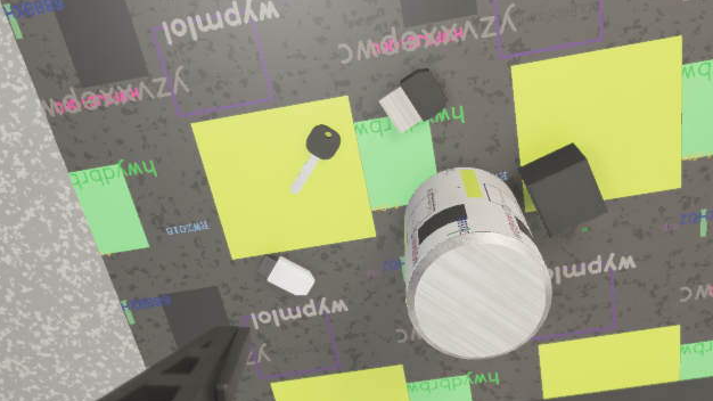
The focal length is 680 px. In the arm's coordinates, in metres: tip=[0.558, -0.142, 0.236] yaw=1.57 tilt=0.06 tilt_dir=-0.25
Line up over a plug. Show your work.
Plug: at (414, 99)
Spot straight below the gripper: (428, 66)
Gap right in the image ≈ -0.008 m
Gap up in the image ≈ -0.016 m
Image right, in the arm's axes = (cos(yaw), sin(yaw)) = (cos(1.57), sin(1.57)) = (0.001, 1.000)
Image up, in the arm's axes = (-sin(yaw), cos(yaw)) = (-1.000, 0.001)
Move = gap right * image right + gap up * image up = -0.008 * (0.001, 1.000) + (-0.016) * (-1.000, 0.001) = (0.016, -0.008) m
New position = tip + move = (0.558, -0.142) + (0.016, -0.008) = (0.574, -0.150) m
Length of the move = sqrt(0.016^2 + (-0.008)^2) = 0.018 m
Lined up to begin with (within 0.02 m)? 0.018 < 0.02, so yes
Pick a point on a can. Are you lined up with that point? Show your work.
Can: at (472, 266)
Spot straight below the gripper: (428, 66)
Gap right in the image ≈ 0.020 m
Gap up in the image ≈ -0.076 m
Image right, in the arm's axes = (cos(yaw), sin(yaw)) = (cos(1.57), sin(1.57)) = (0.001, 1.000)
Image up, in the arm's axes = (-sin(yaw), cos(yaw)) = (-1.000, 0.001)
Move = gap right * image right + gap up * image up = 0.020 * (0.001, 1.000) + (-0.076) * (-1.000, 0.001) = (0.076, 0.020) m
New position = tip + move = (0.558, -0.142) + (0.076, 0.020) = (0.634, -0.122) m
Length of the move = sqrt(0.076^2 + 0.020^2) = 0.079 m
Lined up (within 0.02 m)? 0.079 >= 0.02, so no
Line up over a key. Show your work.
Key: at (318, 152)
Spot straight below the gripper: (428, 66)
Gap right in the image ≈ -0.066 m
Gap up in the image ≈ -0.051 m
Image right, in the arm's axes = (cos(yaw), sin(yaw)) = (cos(1.57), sin(1.57)) = (0.001, 1.000)
Image up, in the arm's axes = (-sin(yaw), cos(yaw)) = (-1.000, 0.001)
Move = gap right * image right + gap up * image up = -0.066 * (0.001, 1.000) + (-0.051) * (-1.000, 0.001) = (0.051, -0.066) m
New position = tip + move = (0.558, -0.142) + (0.051, -0.066) = (0.609, -0.208) m
Length of the move = sqrt(0.051^2 + (-0.066)^2) = 0.083 m
Lined up to begin with (within 0.02 m)? 0.083 >= 0.02, so no
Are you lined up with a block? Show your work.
Block: at (563, 189)
Spot straight below the gripper: (428, 66)
Gap right in the image ≈ 0.079 m
Gap up in the image ≈ -0.061 m
Image right, in the arm's axes = (cos(yaw), sin(yaw)) = (cos(1.57), sin(1.57)) = (0.001, 1.000)
Image up, in the arm's axes = (-sin(yaw), cos(yaw)) = (-1.000, 0.001)
Move = gap right * image right + gap up * image up = 0.079 * (0.001, 1.000) + (-0.061) * (-1.000, 0.001) = (0.061, 0.079) m
New position = tip + move = (0.558, -0.142) + (0.061, 0.079) = (0.619, -0.063) m
Length of the move = sqrt(0.061^2 + 0.079^2) = 0.100 m
Lined up (within 0.02 m)? 0.100 >= 0.02, so no
